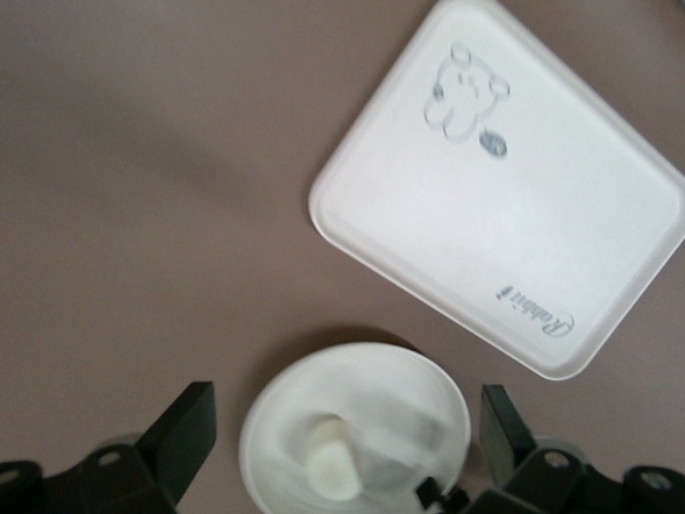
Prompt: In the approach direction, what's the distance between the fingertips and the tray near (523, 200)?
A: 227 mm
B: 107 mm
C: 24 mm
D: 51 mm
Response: A

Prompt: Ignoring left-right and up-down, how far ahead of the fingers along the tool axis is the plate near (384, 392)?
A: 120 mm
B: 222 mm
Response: B

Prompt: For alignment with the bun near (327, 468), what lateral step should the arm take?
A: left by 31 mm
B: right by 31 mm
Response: A

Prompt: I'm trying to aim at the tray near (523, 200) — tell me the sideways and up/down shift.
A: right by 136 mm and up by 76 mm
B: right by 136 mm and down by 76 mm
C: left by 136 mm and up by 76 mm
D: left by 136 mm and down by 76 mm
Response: A

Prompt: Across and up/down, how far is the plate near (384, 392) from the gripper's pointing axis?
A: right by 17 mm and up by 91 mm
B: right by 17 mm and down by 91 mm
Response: B

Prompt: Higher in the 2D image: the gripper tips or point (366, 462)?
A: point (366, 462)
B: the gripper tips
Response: B

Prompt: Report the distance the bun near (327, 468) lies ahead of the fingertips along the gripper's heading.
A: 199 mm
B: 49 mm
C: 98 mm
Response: A

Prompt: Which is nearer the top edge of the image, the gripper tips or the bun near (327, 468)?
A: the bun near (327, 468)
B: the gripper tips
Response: B

